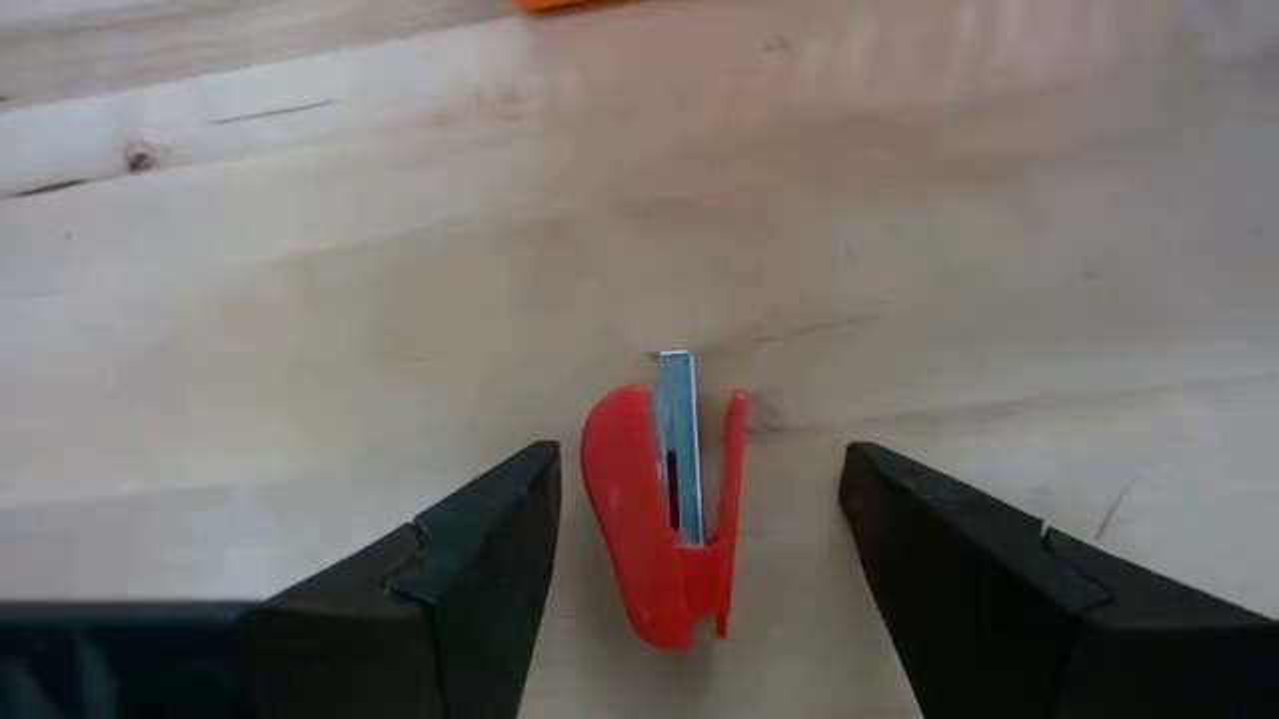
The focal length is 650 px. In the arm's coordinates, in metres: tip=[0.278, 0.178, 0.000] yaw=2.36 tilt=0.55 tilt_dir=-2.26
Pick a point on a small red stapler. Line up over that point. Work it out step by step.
Small red stapler: pixel (670, 510)
Where the gripper would land: (703, 479)
Error right in the image: about -0.006 m
Error up in the image: about -0.005 m
Image right, in the arm's axes = (cos(yaw), sin(yaw)) = (cos(2.36), sin(2.36)) = (-0.710, 0.704)
Image up, in the arm's axes = (-sin(yaw), cos(yaw)) = (-0.704, -0.710)
Move = error right * image right + error up * image up = -0.006 * (-0.710, 0.704) + (-0.005) * (-0.704, -0.710) = (0.008, -0.001) m
New position = tip + move = (0.278, 0.178) + (0.008, -0.001) = (0.286, 0.177) m
Length of the move = sqrt(0.008^2 + (-0.001)^2) = 0.008 m
Already lined up (within 0.02 m)? 0.008 < 0.02, so yes
